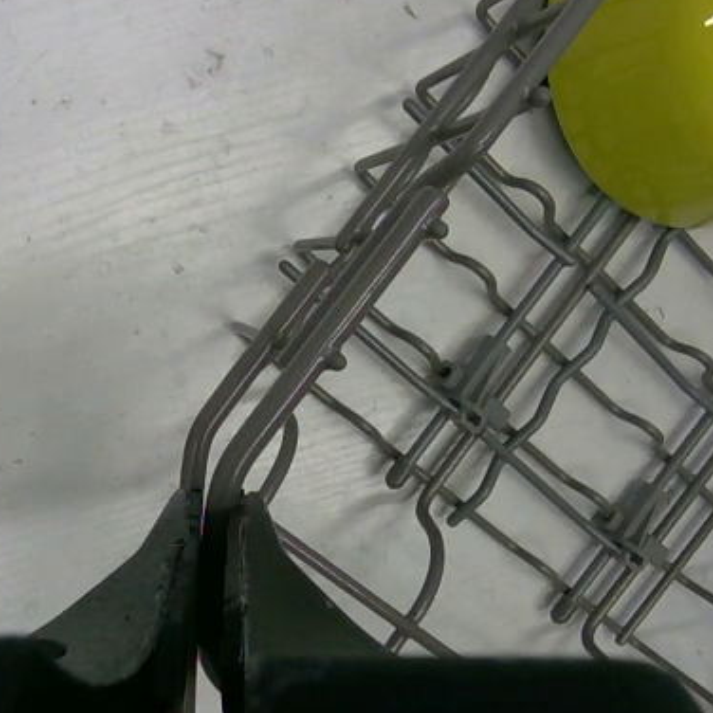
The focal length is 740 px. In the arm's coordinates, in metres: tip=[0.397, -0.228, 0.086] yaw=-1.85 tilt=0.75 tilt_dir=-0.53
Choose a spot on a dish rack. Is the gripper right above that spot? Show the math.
Dish rack: at (482, 402)
Where the gripper would land: (170, 470)
Offset right in the image ~ 0.100 m
Offset up in the image ~ 0.018 m
Image right, in the arm's axes = (cos(yaw), sin(yaw)) = (cos(-1.85), sin(-1.85)) = (-0.276, -0.961)
Image up, in the arm's axes = (-sin(yaw), cos(yaw)) = (0.961, -0.276)
Move = offset right * image right + offset up * image up = 0.100 * (-0.276, -0.961) + 0.018 * (0.961, -0.276) = (-0.010, -0.101) m
Target = tip + move = (0.397, -0.228) + (-0.010, -0.101) = (0.387, -0.329) m
Distance to move = sqrt((-0.010)**2 + (-0.101)**2) = 0.101 m
Lined up (within 0.02 m)? 0.101 >= 0.02, so no
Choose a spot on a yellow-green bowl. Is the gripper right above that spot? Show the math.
Yellow-green bowl: at (702, 91)
Where the gripper would land: (170, 470)
Offset right in the image ~ 0.126 m
Offset up in the image ~ 0.101 m
Image right, in the arm's axes = (cos(yaw), sin(yaw)) = (cos(-1.85), sin(-1.85)) = (-0.276, -0.961)
Image up, in the arm's axes = (-sin(yaw), cos(yaw)) = (0.961, -0.276)
Move = offset right * image right + offset up * image up = 0.126 * (-0.276, -0.961) + 0.101 * (0.961, -0.276) = (0.062, -0.149) m
Target = tip + move = (0.397, -0.228) + (0.062, -0.149) = (0.459, -0.377) m
Distance to move = sqrt(0.062**2 + (-0.149)**2) = 0.161 m
Lined up (within 0.02 m)? 0.161 >= 0.02, so no
